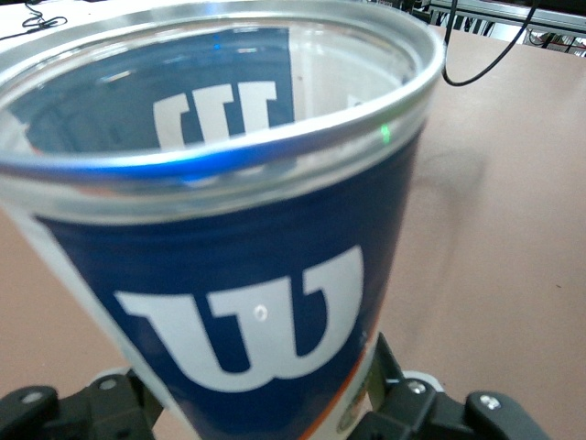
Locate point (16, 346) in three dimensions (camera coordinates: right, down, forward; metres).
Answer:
(-0.185, 0.081, 0.232)

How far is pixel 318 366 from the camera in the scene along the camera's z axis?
10.4 centimetres

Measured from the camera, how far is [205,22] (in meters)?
0.157

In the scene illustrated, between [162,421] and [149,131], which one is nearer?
[149,131]

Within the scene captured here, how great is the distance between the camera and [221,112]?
16.8cm

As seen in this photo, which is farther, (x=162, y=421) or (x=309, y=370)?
(x=162, y=421)

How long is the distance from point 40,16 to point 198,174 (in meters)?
1.054

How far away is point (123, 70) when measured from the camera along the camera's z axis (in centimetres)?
14.8

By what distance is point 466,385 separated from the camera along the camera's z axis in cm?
23.9

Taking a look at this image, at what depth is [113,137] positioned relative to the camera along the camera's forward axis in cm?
14.9

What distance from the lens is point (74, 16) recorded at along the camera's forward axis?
2.708 ft

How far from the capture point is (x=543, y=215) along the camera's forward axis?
1.259ft

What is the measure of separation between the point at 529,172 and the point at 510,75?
1.307 feet

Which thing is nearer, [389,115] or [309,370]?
[389,115]

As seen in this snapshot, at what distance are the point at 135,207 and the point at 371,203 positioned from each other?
0.053 m

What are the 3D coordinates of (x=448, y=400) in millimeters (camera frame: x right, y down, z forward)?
(48, 56, 112)

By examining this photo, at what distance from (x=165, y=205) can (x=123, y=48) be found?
11.5 centimetres
